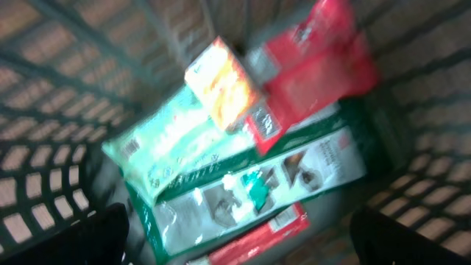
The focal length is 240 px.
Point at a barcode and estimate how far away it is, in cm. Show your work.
Pixel: (285, 218)
Edges: (270, 228), (295, 211)
Size in the image = sqrt((295 - 270)**2 + (228 - 211)**2) = 30 px
Real size ~ 3.5 cm
Depth = focal length * real size / size in the image = 240 * 3.5 / 30 = 28.0 cm
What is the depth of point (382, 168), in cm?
27.7
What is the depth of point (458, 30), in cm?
18.0
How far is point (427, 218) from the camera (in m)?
0.206
